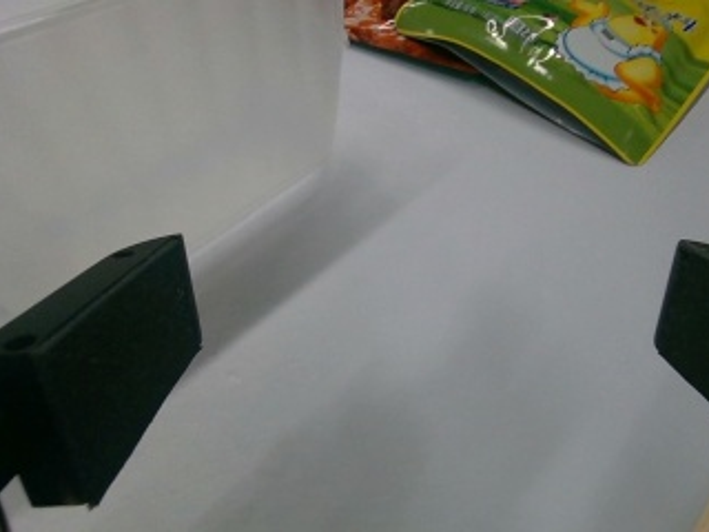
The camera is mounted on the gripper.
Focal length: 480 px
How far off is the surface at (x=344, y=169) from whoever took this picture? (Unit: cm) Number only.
20.6

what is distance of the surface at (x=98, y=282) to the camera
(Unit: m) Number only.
0.075

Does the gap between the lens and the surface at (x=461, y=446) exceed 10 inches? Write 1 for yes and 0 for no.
0

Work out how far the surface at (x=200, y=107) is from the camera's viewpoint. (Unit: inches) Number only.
5.4

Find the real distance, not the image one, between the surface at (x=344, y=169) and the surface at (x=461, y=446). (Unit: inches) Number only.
4.8

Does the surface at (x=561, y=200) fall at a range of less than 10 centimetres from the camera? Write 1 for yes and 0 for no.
0

